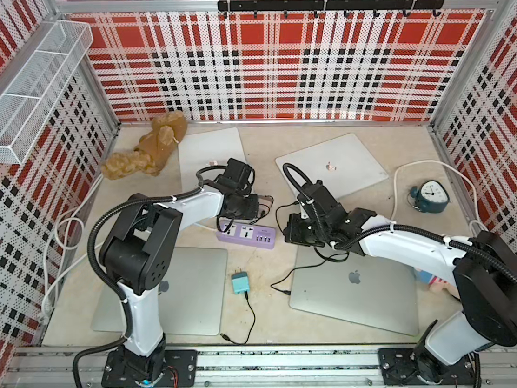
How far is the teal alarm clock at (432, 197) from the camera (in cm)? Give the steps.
Actual size ≈ 9.7 cm
Edges: (424, 182), (439, 212)
Apparent size = √((439 − 424)² + (212 − 182)²) = 34 px
Focal length ≈ 340 px
Distance = focal length × actual size ÷ apparent size = 340 × 9.7 ÷ 34 = 97.0 cm
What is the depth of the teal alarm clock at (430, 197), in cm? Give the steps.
Actual size ≈ 10.2 cm
Edges: (415, 205), (446, 189)
Apparent size = √((446 − 415)² + (205 − 189)²) = 35 px
Distance = focal length × actual size ÷ apparent size = 340 × 10.2 ÷ 35 = 99.1 cm
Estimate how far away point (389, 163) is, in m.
1.119
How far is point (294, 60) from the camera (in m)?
1.092
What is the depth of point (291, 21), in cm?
97.8
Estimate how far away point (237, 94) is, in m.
1.207
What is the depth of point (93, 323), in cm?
81.6
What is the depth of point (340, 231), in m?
0.637
